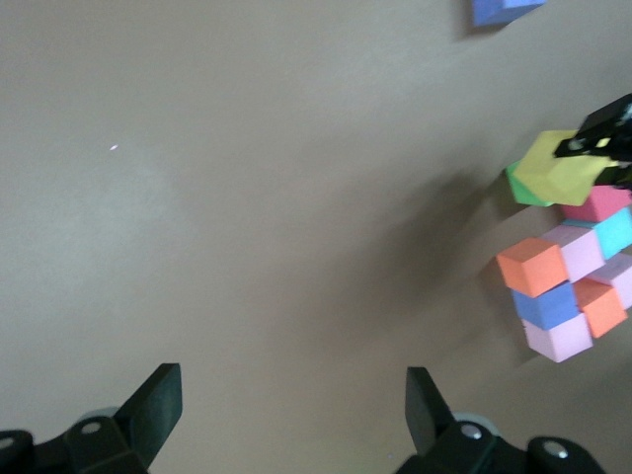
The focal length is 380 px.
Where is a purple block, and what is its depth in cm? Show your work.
Pixel: (580, 246)
Opposite edges: (562, 225), (592, 271)
Apparent span = √((592 − 562)² + (271 − 225)²) = 55 px
Actual span ≈ 7.8 cm
Distance from the camera = focal length × actual span / apparent span = 380 × 7.8 / 55 = 53.9 cm
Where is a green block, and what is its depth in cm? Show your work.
Pixel: (523, 197)
Opposite edges: (507, 168), (537, 206)
Apparent span = √((537 − 507)² + (206 − 168)²) = 48 px
Actual span ≈ 7.0 cm
Distance from the camera = focal length × actual span / apparent span = 380 × 7.0 / 48 = 55.4 cm
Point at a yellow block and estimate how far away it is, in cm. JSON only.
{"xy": [558, 180], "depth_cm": 45.0}
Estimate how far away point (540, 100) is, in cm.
56.4
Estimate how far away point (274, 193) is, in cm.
51.6
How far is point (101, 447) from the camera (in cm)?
9.8
